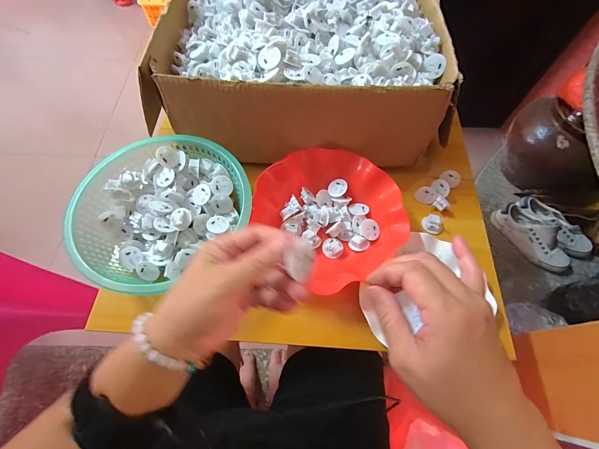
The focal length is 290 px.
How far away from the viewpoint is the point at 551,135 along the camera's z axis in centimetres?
85.4

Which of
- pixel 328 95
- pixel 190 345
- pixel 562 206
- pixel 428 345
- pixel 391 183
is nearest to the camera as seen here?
pixel 428 345

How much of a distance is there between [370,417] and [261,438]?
0.520 ft

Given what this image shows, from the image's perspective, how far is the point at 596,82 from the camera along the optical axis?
0.567 m

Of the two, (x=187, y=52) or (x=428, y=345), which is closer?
(x=428, y=345)

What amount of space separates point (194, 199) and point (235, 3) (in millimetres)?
343

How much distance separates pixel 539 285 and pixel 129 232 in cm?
103.0

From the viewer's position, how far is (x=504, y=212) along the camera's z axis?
36.50 inches

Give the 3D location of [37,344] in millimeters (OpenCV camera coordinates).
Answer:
(-509, 233, 569)

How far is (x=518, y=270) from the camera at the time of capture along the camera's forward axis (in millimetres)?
864

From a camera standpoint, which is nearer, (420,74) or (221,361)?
(420,74)

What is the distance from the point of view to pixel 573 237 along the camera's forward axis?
2.997 ft

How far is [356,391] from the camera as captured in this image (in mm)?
467

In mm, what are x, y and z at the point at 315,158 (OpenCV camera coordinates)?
(25, -105, 464)

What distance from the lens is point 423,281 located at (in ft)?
0.662

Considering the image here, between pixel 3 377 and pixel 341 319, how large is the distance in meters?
0.609

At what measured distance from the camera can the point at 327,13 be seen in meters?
0.478

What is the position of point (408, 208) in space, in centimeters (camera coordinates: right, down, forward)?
(18.9, -2.8, 50.7)

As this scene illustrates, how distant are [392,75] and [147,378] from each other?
45.8 centimetres

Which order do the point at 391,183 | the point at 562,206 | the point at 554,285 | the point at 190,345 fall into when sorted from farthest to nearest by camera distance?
1. the point at 562,206
2. the point at 554,285
3. the point at 391,183
4. the point at 190,345

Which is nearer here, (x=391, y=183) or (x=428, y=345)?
(x=428, y=345)

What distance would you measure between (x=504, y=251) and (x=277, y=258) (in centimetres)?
94.7

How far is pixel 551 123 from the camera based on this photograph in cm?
86.0
